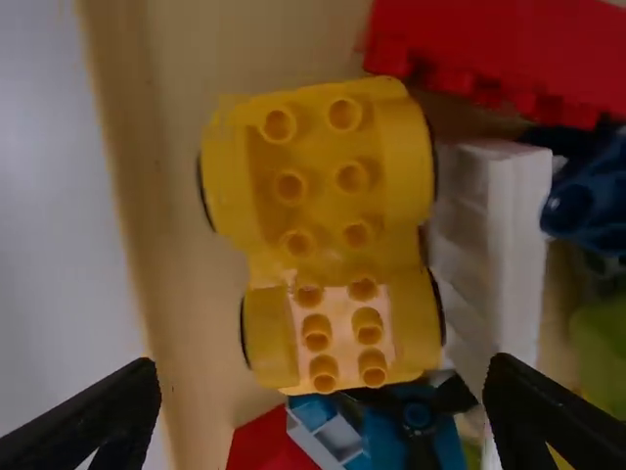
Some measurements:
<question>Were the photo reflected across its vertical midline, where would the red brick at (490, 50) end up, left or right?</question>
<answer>left</answer>
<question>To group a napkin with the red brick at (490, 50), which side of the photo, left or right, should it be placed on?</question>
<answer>right</answer>
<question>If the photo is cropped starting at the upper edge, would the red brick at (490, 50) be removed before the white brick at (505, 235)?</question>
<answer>yes</answer>
